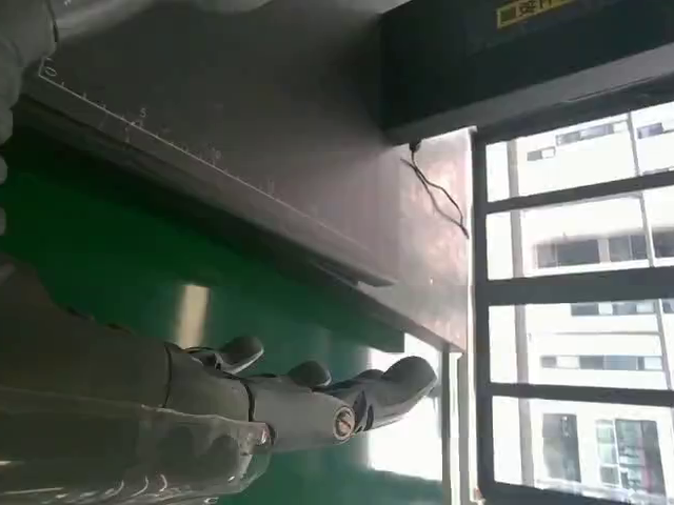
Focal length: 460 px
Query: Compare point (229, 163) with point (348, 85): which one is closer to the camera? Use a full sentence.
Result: Of the two, point (229, 163) and point (348, 85), the one nearest the camera is point (229, 163).
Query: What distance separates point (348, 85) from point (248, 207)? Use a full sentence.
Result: Measured point to point, point (348, 85) and point (248, 207) are 19.1 centimetres apart.
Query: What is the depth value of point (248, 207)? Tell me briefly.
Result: Judging by eye, point (248, 207) is 29.7 centimetres from the camera.
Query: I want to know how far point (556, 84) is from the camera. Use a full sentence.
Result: Relative to the camera, point (556, 84) sits at a depth of 38.2 centimetres.
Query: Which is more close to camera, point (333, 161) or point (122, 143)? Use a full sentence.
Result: For point (333, 161) versus point (122, 143), closer to the camera is point (122, 143).
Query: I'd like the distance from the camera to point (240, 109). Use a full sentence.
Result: In this image, the depth of point (240, 109) is roughly 29.6 centimetres.
